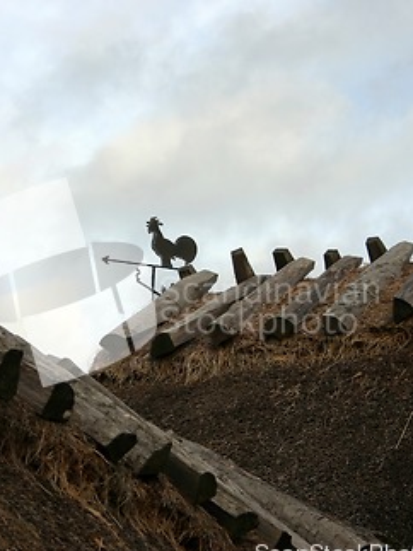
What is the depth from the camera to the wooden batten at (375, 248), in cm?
1121.9
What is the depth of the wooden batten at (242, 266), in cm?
1130.5
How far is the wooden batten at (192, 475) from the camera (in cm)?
567.6
